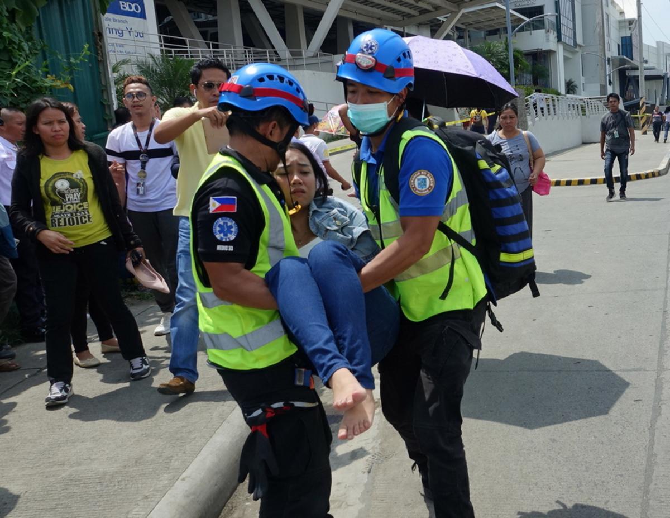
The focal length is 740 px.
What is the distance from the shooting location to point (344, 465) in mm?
4176

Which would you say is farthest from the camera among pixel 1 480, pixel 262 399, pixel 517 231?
pixel 1 480

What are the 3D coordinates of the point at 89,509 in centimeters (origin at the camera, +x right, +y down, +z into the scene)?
(-116, 119, 348)

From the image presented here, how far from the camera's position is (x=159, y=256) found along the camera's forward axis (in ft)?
19.5

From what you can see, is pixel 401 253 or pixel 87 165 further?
pixel 87 165

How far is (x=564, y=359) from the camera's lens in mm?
5418

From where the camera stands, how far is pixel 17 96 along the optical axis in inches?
283

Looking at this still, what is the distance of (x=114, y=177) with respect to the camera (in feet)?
18.7

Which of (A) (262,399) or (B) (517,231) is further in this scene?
(B) (517,231)

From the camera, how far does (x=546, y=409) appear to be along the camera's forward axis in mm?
4566

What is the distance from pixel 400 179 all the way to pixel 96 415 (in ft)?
9.61

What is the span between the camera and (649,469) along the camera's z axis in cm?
370

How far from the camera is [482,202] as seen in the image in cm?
307

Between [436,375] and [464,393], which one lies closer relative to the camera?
[436,375]

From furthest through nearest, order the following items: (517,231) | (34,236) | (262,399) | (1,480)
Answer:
(34,236) → (1,480) → (517,231) → (262,399)

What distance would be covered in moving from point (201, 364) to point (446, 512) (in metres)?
3.14

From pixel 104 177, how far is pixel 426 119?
2441 millimetres

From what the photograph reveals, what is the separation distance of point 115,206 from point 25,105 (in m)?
2.99

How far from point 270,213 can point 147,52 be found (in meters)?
23.3

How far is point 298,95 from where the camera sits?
2404mm

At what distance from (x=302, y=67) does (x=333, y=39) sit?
14.7m

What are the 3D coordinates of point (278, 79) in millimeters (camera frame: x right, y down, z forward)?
(-181, -576, 2357)

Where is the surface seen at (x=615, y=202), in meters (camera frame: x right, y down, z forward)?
(4.97, -1.00, 13.07)
